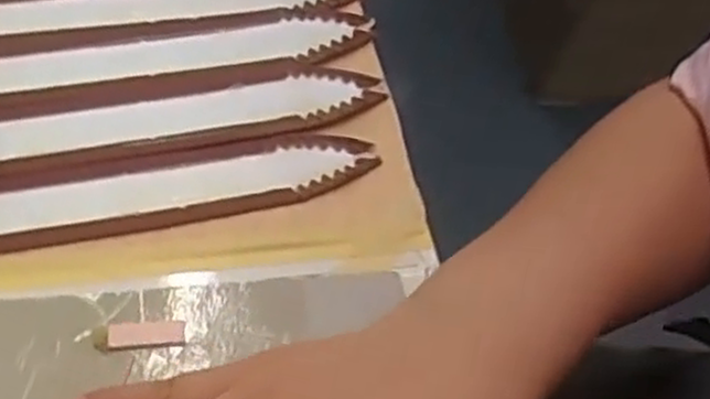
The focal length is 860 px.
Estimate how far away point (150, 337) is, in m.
0.33
